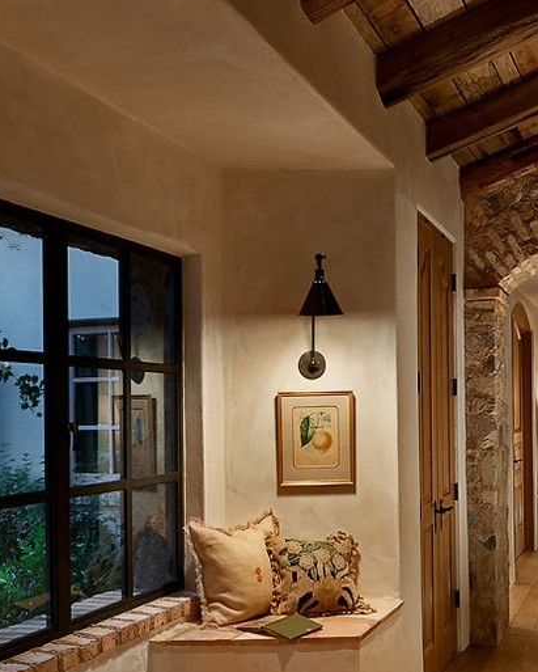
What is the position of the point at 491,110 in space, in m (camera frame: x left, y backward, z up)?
(-1.03, -4.15, 1.03)

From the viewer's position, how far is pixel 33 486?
2716mm

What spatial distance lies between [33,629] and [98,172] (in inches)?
57.3

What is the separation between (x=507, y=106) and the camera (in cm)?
412

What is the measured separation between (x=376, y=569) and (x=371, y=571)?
1.0 inches

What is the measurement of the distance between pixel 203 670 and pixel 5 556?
2.98 ft

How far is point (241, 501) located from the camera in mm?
3665

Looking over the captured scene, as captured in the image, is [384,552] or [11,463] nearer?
[11,463]

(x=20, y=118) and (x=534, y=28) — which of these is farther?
(x=534, y=28)

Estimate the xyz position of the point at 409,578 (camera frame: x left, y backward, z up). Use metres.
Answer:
(-0.60, -3.75, -1.04)

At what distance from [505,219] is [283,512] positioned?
243 cm

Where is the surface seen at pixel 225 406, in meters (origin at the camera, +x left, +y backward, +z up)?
(0.18, -3.71, -0.30)

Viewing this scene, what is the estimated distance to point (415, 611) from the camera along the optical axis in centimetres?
384

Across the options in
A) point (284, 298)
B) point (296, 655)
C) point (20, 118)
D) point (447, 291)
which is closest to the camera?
point (20, 118)

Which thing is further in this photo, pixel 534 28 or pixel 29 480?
pixel 534 28

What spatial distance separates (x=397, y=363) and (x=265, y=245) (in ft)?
2.42

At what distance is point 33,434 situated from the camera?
8.98 ft

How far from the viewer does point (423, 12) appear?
10.9 feet

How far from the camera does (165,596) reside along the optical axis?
11.0 feet

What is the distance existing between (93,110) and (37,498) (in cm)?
124

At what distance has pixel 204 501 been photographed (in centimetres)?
351

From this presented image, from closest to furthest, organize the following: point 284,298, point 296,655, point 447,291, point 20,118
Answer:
point 20,118, point 296,655, point 284,298, point 447,291

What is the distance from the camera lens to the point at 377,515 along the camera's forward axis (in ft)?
11.8
